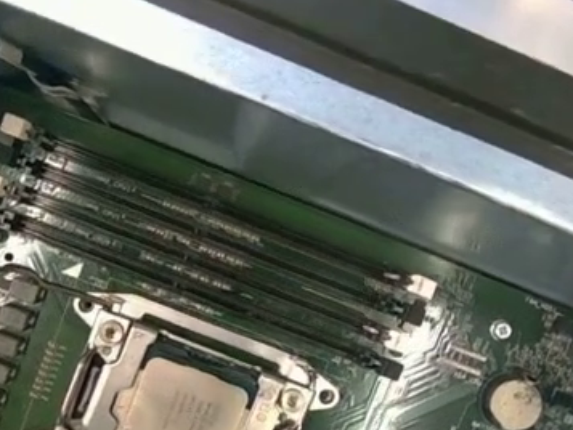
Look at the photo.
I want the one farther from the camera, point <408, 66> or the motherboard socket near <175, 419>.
the motherboard socket near <175, 419>
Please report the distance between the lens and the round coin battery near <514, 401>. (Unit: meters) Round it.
0.24 m
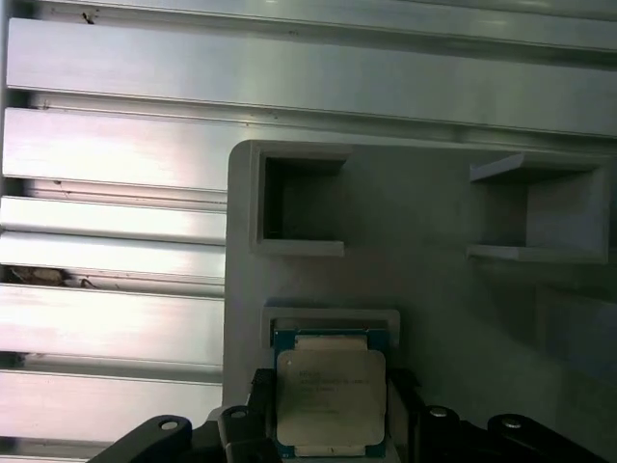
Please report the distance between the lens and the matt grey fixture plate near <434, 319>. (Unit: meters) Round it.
0.17 m
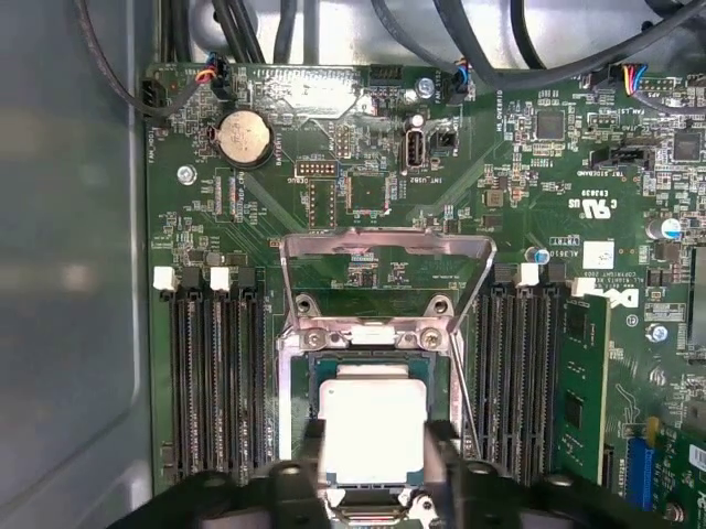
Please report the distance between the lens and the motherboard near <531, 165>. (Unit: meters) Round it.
0.18 m
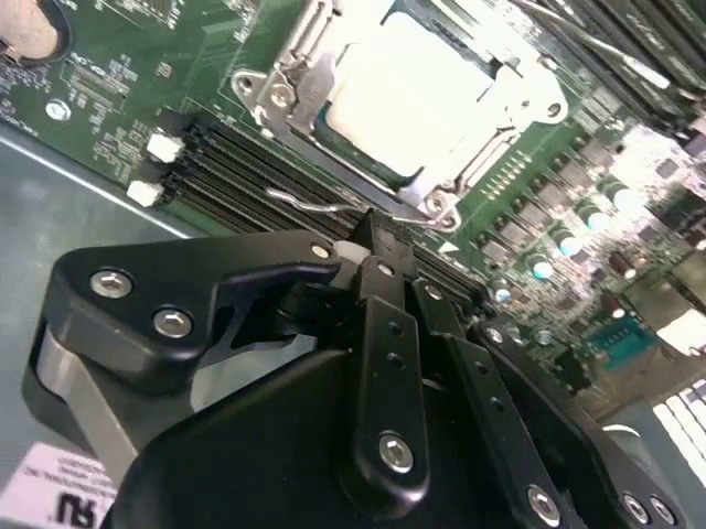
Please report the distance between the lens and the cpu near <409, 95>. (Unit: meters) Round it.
0.15 m
